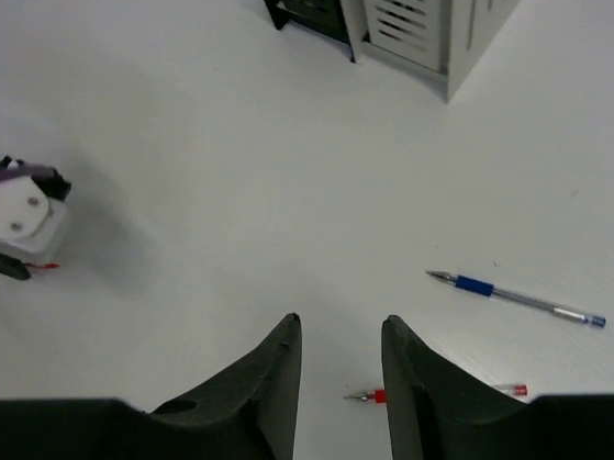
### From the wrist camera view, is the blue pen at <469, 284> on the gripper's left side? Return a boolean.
False

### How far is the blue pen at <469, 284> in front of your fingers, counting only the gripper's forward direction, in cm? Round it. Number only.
13

